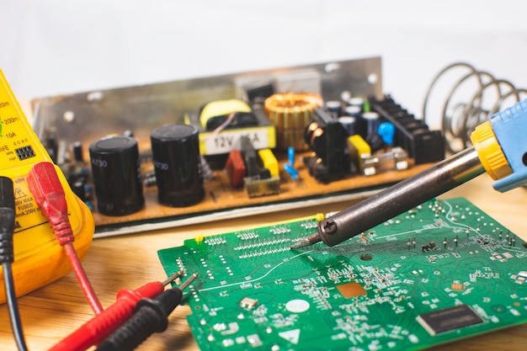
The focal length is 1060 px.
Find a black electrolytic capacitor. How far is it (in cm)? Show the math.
Position in the image: (178, 165)
Edge pixels: (173, 124), (183, 206)
Apparent size = sqrt((183 - 173)^2 + (206 - 124)^2) = 83 px
Actual size ≈ 3.4 cm
Depth = focal length * actual size / apparent size = 1060 * 3.4 / 83 = 43.4 cm
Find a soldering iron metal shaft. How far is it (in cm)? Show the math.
Position in the image: (397, 199)
Edge pixels: (293, 248), (478, 159)
Apparent size = sqrt((478 - 293)^2 + (248 - 159)^2) = 205 px
Actual size ≈ 7.3 cm
Depth = focal length * actual size / apparent size = 1060 * 7.3 / 205 = 37.7 cm
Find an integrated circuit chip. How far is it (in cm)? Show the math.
Position in the image: (449, 319)
Edge pixels: (419, 323), (481, 317)
Apparent size = sqrt((481 - 419)^2 + (323 - 317)^2) = 62 px
Actual size ≈ 2.1 cm
Depth = focal length * actual size / apparent size = 1060 * 2.1 / 62 = 35.9 cm
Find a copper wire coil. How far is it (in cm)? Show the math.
Position in the image: (291, 117)
Edge pixels: (284, 149), (298, 93)
Apparent size = sqrt((298 - 284)^2 + (149 - 93)^2) = 58 px
Actual size ≈ 2.7 cm
Depth = focal length * actual size / apparent size = 1060 * 2.7 / 58 = 49.3 cm
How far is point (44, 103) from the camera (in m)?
0.493
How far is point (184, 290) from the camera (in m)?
0.380
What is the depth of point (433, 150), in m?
0.478
